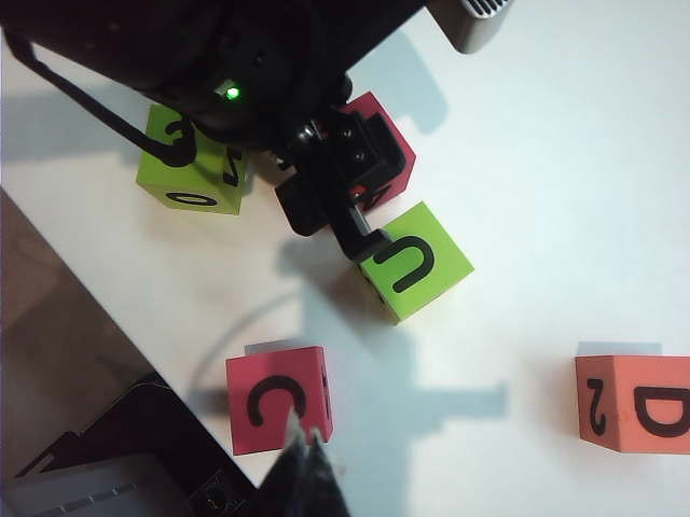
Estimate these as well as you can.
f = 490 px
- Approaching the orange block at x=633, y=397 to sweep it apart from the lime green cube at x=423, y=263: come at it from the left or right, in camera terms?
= left
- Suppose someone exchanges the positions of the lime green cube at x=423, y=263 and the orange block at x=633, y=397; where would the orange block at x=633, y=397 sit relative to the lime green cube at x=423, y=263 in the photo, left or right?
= left
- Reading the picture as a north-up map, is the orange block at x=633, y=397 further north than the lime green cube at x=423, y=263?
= no
